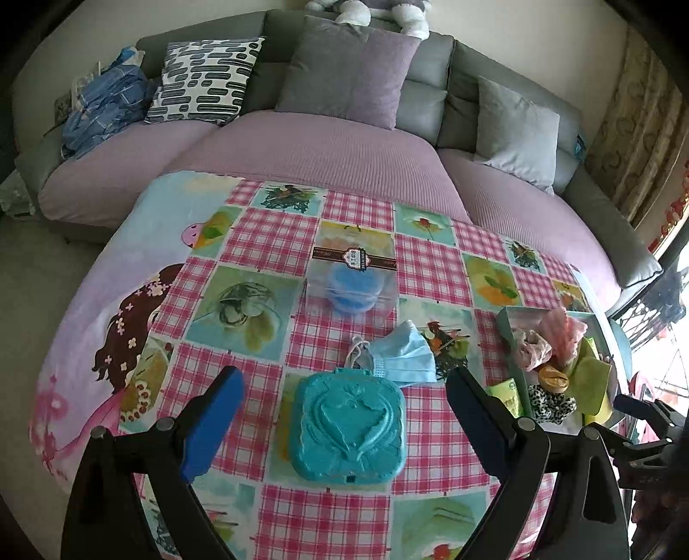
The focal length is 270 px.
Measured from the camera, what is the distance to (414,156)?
662mm

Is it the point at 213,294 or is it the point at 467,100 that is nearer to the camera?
the point at 213,294

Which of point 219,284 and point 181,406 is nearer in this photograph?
point 181,406

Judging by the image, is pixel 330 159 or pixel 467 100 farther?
pixel 467 100

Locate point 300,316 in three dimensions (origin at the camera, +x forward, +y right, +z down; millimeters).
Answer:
(307, -50, 23)

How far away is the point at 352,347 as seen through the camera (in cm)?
28.1

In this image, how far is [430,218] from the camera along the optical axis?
468 mm

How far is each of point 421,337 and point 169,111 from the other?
104.9 centimetres

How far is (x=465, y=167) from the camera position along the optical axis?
29.26 inches

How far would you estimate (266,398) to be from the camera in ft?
0.803

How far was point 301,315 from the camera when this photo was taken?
1.012ft

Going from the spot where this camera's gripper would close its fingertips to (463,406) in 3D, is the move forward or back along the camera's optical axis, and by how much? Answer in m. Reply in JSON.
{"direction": "back", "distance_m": 0.038}

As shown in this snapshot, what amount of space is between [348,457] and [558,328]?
0.355m

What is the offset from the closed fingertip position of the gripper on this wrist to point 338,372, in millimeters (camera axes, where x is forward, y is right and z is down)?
(62, -3, 22)

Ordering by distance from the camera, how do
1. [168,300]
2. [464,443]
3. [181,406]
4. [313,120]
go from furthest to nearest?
[313,120] → [168,300] → [464,443] → [181,406]

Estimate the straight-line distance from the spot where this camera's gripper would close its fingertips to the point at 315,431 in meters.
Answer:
0.064

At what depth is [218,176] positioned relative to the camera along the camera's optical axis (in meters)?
0.448

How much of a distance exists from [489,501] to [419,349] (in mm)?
210

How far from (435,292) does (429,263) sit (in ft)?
0.188

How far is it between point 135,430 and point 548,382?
0.486 m

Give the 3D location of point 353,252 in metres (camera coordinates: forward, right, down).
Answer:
(0.291, 0.011, -0.049)

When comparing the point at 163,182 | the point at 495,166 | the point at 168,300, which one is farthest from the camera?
the point at 495,166

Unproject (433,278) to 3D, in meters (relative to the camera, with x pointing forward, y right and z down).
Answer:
(0.378, 0.134, -0.027)

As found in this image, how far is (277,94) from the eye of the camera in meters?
0.745

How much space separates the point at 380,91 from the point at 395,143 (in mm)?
205

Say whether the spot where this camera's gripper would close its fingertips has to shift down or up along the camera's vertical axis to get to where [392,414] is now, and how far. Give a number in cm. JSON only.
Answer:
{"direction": "down", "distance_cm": 4.9}

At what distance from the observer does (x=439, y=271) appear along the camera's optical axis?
0.390 m
